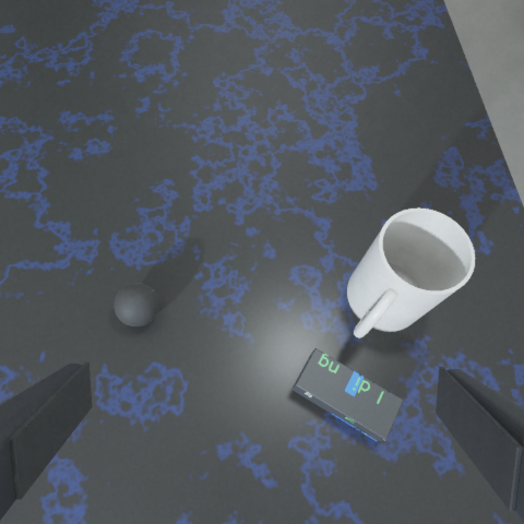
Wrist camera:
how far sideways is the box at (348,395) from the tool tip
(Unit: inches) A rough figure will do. Right 3 in.
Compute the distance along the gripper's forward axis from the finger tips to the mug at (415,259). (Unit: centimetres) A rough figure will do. 32 cm.
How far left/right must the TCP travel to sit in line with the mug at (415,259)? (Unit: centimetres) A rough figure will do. Right 16 cm.
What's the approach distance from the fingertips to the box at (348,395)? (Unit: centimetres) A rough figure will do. 24 cm.
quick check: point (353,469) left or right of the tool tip Right.
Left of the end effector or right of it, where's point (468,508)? Right.
